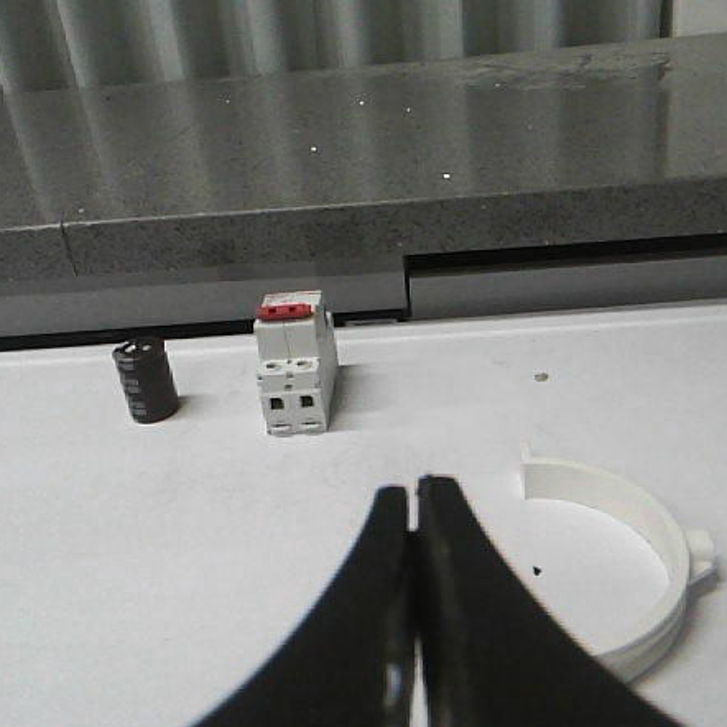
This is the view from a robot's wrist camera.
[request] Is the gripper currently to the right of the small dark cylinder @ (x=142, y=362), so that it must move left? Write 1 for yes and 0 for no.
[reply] 1
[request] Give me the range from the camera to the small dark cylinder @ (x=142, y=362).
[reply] About 18.9 inches.
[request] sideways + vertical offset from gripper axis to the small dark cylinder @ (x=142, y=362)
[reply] Left: 6.4 inches, down: 4.7 inches.
